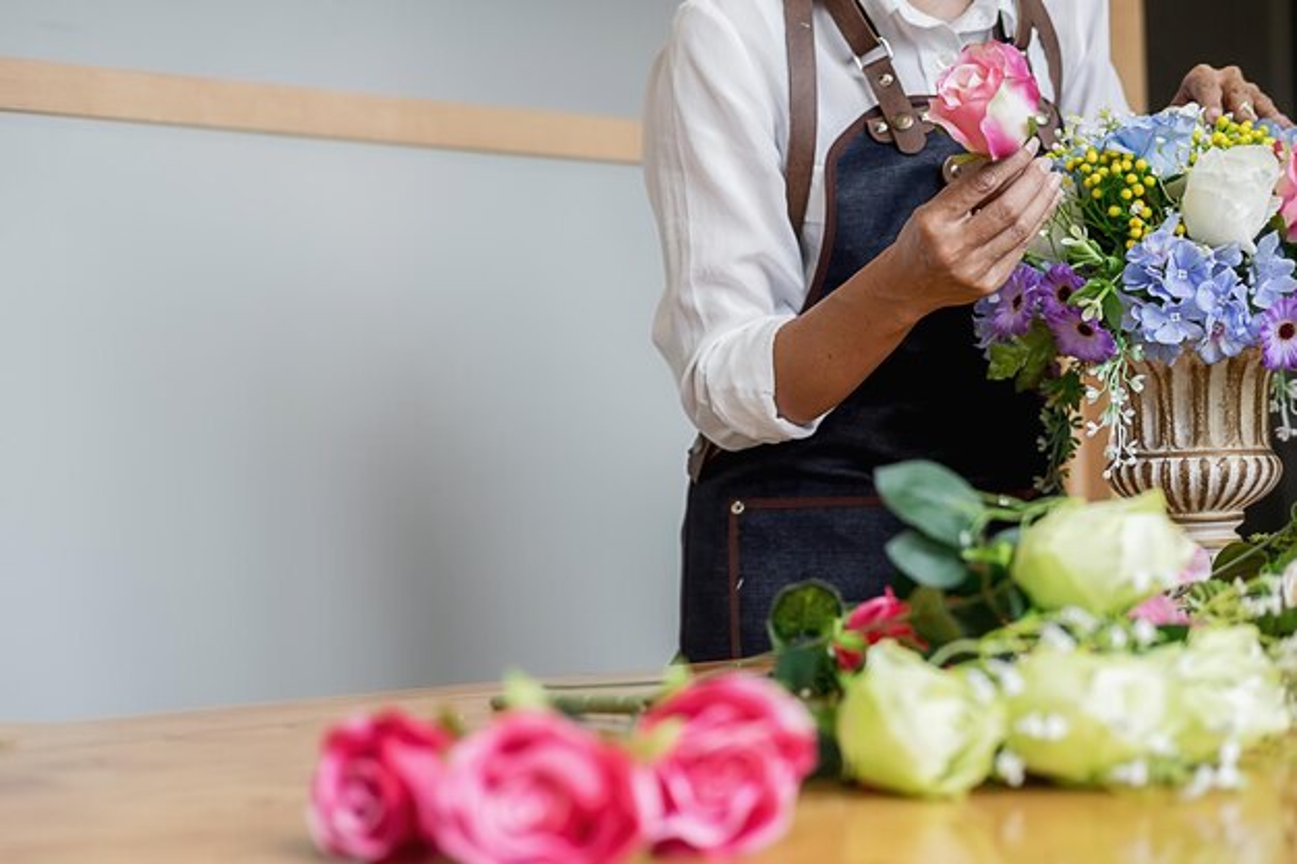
As far as I can tell, the ornate stone vase is 2.31 meters from the camera.
As for the pink rose at 730,765 and pixel 1215,504, the farther away is pixel 1215,504.
In this photo, of pixel 1109,361 and the white rose at 1101,554, the one closer to the camera is the white rose at 1101,554.
The actual distance between the ornate stone vase at 1202,442 and the pink rose at 730,765 is close to 1.08 meters.
Between pixel 1215,504 and the white rose at 1101,554, the distance is 0.85 meters.
Pixel 1092,674 lies at roughly 1.46 meters from the camera.
